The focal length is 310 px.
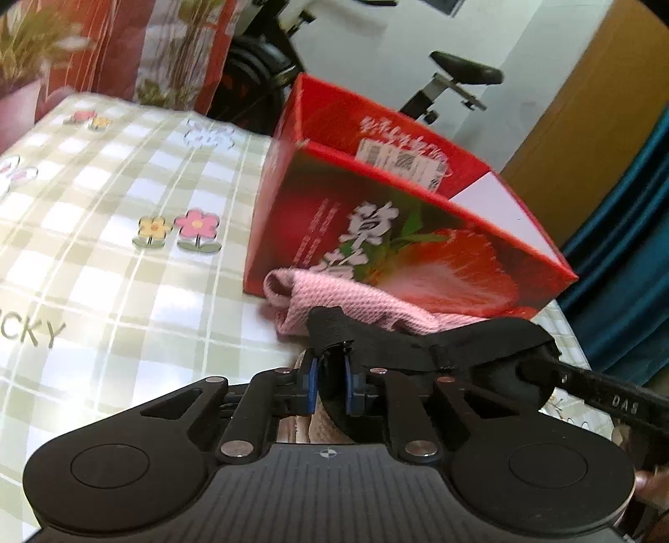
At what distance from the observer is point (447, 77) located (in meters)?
0.819

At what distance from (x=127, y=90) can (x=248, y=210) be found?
0.496 metres

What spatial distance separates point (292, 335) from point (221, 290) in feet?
0.208

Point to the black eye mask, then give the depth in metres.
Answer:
(418, 347), 0.189 metres

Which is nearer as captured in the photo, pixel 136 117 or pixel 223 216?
pixel 223 216

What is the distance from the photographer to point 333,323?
0.156 meters

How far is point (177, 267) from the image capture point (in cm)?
22.4

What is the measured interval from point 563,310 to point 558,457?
1002 millimetres

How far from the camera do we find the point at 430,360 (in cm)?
18.7

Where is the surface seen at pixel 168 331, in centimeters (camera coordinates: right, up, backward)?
(-10.8, -3.2, -18.9)

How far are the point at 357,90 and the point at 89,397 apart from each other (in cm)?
131.3

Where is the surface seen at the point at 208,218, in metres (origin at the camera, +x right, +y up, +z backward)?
(-0.114, 0.061, -0.273)

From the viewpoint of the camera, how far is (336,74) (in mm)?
1061

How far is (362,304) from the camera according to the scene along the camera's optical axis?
0.209 meters

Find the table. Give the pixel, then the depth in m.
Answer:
(105, 259), 0.196 m

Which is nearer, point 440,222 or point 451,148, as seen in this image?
point 440,222

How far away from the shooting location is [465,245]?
8.31 inches

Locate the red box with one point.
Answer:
[410, 251]

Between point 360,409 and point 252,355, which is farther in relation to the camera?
point 252,355

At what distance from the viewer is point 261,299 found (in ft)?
0.788
